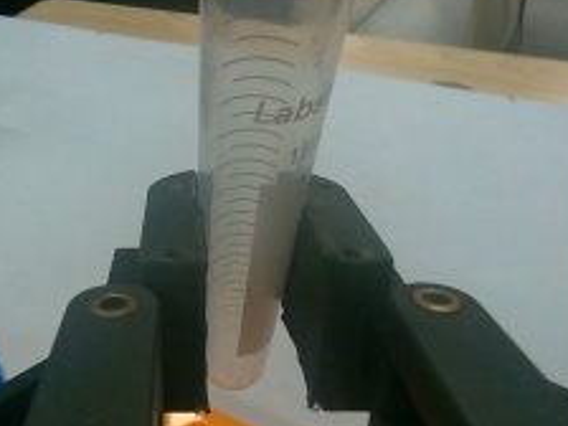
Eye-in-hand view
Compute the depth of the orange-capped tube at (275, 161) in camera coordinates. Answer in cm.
7.3 cm

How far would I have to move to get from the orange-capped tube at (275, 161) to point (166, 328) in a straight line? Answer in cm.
2.9 cm

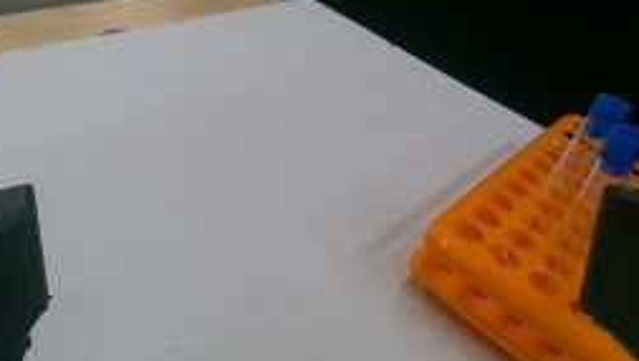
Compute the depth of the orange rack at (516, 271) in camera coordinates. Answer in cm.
29.1 cm

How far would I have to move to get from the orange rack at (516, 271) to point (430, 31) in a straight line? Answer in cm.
103.3 cm

